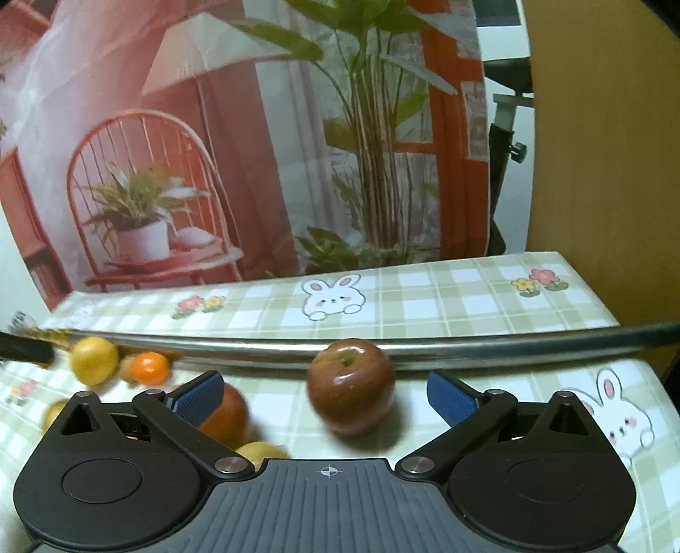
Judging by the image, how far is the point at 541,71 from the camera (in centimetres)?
25.7

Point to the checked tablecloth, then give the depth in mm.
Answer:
[425, 294], 346 mm

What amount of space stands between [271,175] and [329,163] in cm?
10.5

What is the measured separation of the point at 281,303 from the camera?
380 mm

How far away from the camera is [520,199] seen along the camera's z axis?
2.387 ft

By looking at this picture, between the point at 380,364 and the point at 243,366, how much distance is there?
0.498 ft

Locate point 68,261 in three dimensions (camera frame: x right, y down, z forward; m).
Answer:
(-0.681, -0.103, 0.643)

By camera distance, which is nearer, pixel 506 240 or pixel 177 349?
pixel 177 349

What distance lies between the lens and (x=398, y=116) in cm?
45.9

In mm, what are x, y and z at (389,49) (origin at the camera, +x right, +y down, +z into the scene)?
(104, -403, 391)

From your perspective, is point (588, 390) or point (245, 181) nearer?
point (588, 390)

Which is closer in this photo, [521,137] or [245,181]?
[245,181]

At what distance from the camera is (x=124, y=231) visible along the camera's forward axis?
0.60m

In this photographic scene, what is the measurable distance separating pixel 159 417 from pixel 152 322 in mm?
376

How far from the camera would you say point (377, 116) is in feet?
1.51

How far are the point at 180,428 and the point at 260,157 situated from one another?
0.53 m

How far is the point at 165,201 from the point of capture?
0.56m

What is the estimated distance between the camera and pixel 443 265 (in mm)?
393
